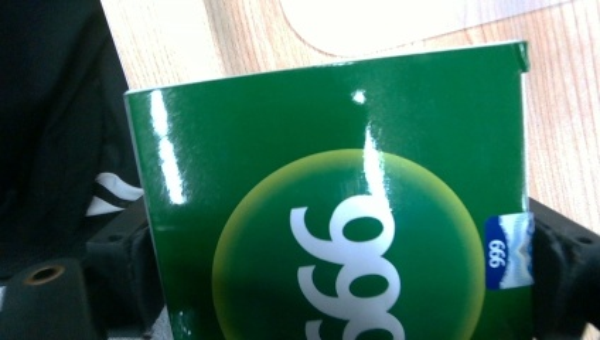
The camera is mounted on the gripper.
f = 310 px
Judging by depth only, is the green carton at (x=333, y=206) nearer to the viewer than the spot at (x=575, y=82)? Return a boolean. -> True
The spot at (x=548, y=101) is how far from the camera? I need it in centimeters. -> 13.7 cm
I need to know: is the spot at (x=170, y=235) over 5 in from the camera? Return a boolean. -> False
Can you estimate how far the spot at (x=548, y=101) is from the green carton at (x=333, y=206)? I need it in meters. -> 0.137 m
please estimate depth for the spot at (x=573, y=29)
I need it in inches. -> 5.3 in
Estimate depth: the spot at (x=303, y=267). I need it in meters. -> 0.061 m
